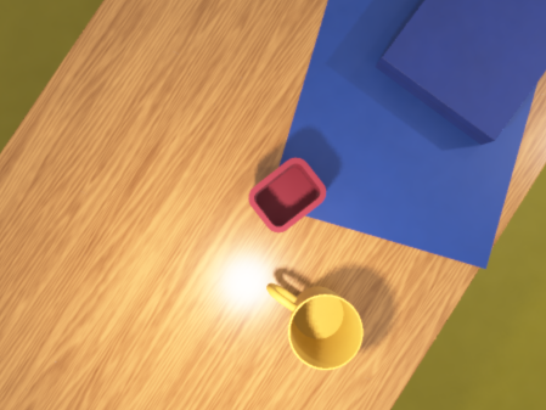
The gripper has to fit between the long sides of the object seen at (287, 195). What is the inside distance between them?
5.5 centimetres
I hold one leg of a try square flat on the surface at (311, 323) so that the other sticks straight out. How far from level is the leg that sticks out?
90°
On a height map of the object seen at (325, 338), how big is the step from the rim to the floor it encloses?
8.7 centimetres
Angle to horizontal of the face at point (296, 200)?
0°
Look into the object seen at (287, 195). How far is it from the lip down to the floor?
5.4 centimetres
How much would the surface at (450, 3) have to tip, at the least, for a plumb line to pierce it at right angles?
0°
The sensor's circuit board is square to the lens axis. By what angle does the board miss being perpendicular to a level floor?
89°
